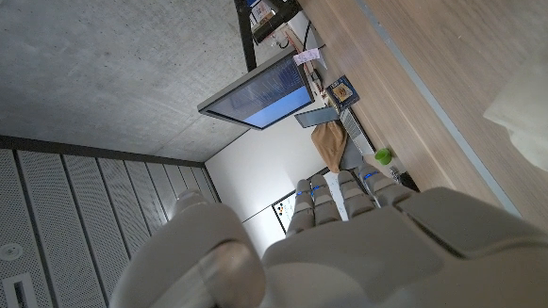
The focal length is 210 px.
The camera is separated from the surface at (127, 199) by 159 centimeters.
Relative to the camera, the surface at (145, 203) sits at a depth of 170 centimeters.
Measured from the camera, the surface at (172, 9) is 110 centimeters away.
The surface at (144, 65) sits 127 centimeters from the camera.
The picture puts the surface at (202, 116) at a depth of 195 centimeters.
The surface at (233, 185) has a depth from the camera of 259 centimeters.
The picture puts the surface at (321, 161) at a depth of 229 centimeters.
